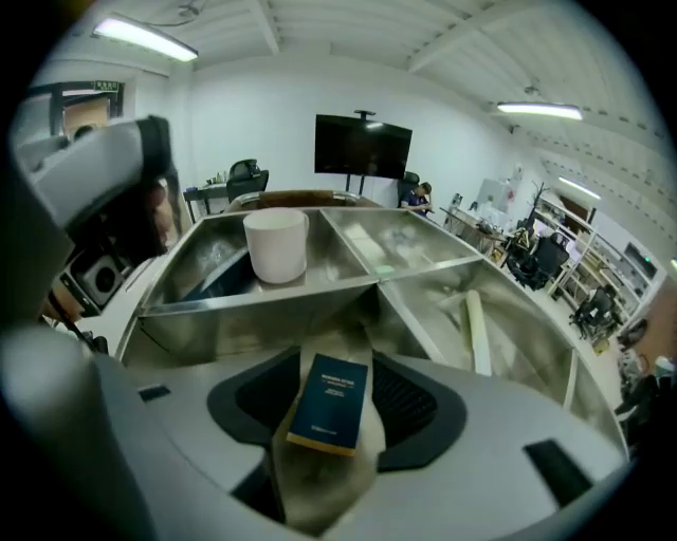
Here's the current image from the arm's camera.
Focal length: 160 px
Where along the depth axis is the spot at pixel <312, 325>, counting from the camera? 6.5 inches.
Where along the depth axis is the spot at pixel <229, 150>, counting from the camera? 76.5 inches.
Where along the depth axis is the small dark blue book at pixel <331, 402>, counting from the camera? 4.2 inches.
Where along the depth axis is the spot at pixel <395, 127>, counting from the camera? 62.9 inches.
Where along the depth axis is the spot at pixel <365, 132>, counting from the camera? 65.6 inches.
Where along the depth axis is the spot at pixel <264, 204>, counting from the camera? 21.3 inches.
